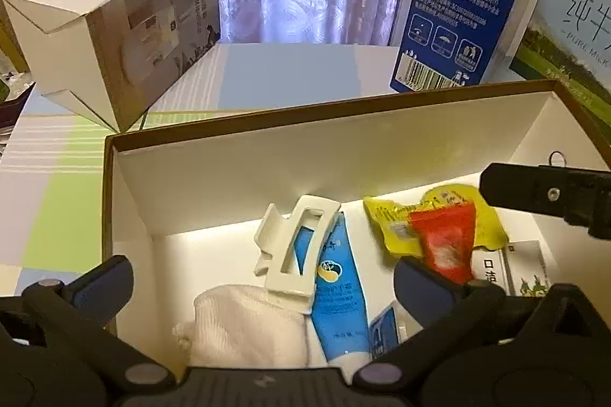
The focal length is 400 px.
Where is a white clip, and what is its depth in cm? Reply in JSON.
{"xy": [291, 290], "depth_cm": 25.3}
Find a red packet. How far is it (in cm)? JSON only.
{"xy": [446, 230], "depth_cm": 25.5}
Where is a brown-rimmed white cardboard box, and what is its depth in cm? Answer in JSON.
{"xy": [189, 191], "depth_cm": 26.7}
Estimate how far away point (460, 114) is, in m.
0.268
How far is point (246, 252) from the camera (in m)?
0.301
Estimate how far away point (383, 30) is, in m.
1.412
